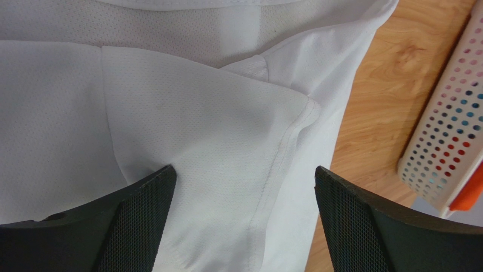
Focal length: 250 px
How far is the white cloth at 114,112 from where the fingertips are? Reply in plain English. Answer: 3.0 inches in a straight line.
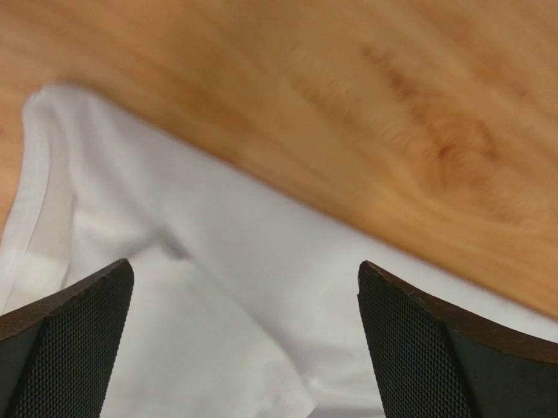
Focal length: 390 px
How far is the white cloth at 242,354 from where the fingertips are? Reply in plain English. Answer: 5.8 inches in a straight line.
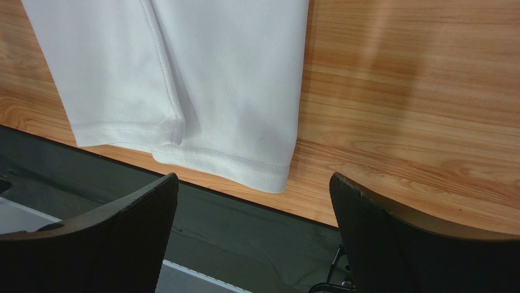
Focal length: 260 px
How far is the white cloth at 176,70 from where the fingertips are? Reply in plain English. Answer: 3.8 inches in a straight line.
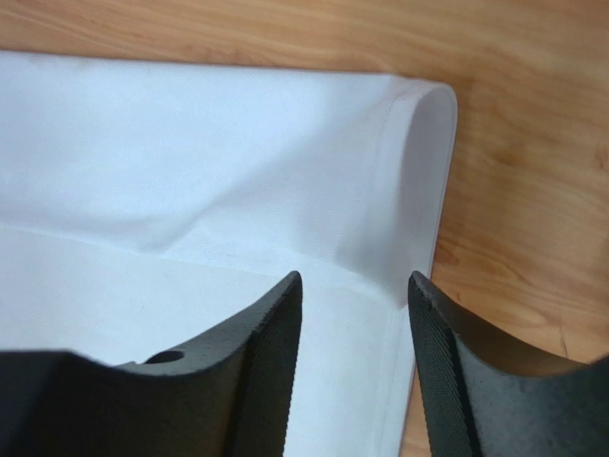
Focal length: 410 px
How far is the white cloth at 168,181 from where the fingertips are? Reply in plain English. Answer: 6.0 inches in a straight line.
